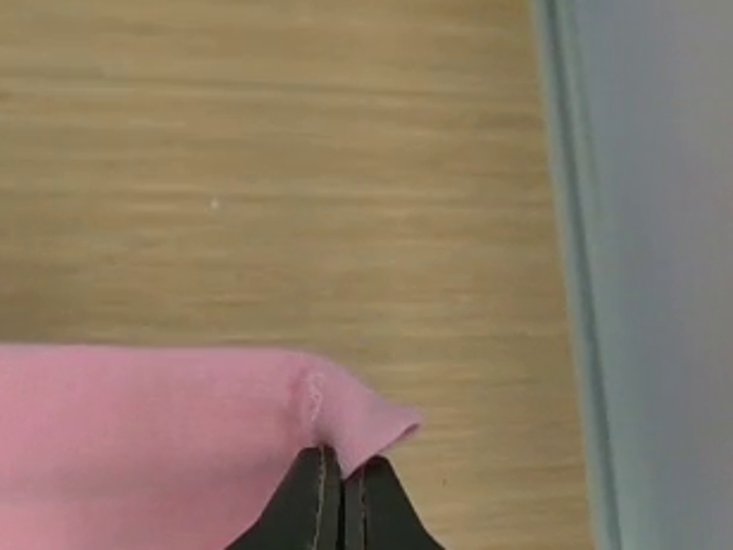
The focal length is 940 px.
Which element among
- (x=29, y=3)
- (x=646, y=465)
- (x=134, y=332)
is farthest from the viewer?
(x=646, y=465)

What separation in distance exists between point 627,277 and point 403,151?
152 mm

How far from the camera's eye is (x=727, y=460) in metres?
0.449

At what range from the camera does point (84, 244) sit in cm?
44.2

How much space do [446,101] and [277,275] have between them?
0.140 meters

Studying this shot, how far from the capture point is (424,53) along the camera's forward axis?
1.713 ft

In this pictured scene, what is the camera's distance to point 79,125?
459 millimetres

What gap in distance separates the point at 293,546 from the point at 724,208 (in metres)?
0.410

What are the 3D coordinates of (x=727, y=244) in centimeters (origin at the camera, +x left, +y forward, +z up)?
(-17.6, 45.8, 1.4)

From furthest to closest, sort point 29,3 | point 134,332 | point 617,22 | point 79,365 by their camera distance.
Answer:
1. point 617,22
2. point 29,3
3. point 134,332
4. point 79,365

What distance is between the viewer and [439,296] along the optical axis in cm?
48.0

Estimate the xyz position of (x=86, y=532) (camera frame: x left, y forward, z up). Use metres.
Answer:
(0.063, 0.203, -0.057)

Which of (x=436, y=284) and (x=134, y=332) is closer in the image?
(x=134, y=332)

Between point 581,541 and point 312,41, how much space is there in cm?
29.4

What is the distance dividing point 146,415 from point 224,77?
0.320 metres

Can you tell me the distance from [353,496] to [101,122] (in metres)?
0.379

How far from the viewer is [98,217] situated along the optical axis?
44.7cm

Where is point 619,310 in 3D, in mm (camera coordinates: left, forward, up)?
(-147, 541, -21)

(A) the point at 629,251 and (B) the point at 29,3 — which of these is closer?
(B) the point at 29,3

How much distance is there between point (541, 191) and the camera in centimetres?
51.5

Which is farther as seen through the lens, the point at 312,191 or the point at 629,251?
the point at 629,251

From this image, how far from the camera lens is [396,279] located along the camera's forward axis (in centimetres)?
47.6

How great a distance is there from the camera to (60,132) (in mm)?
456
